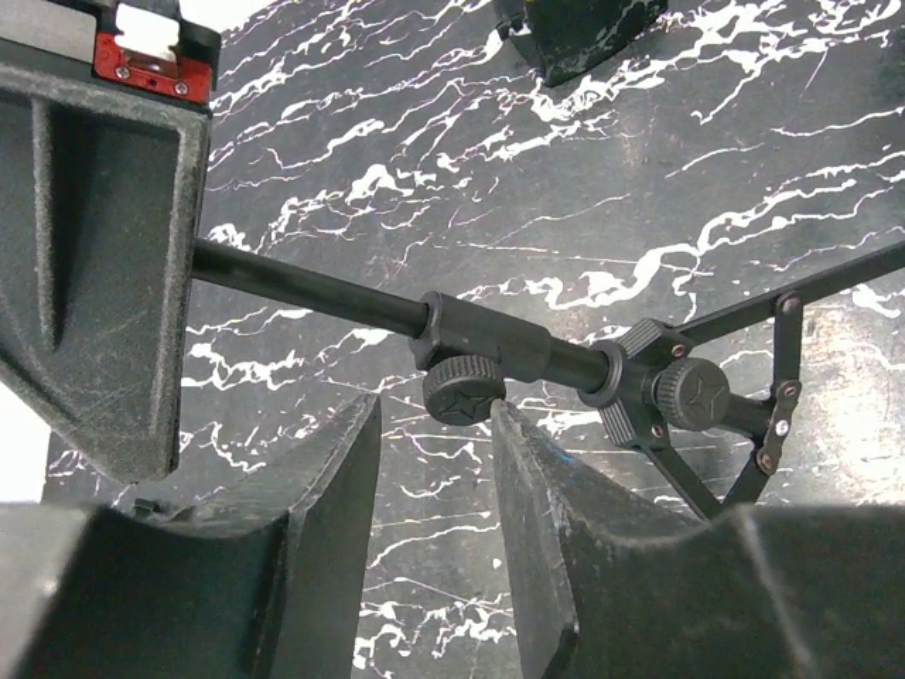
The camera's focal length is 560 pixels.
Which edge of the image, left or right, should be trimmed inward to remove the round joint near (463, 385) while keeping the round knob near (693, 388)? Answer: left
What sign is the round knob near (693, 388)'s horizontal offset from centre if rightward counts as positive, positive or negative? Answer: positive
